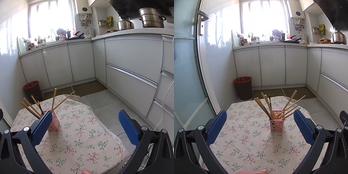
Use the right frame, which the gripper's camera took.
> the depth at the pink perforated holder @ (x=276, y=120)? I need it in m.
About 0.355 meters
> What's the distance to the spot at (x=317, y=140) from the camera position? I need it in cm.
About 4.7 centimeters
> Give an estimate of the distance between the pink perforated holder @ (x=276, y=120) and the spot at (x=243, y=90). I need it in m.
About 0.837 meters
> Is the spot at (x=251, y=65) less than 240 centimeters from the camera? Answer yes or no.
Yes
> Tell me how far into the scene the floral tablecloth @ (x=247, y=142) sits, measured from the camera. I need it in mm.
About 347 millimeters
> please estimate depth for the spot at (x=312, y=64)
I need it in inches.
About 41.1 inches
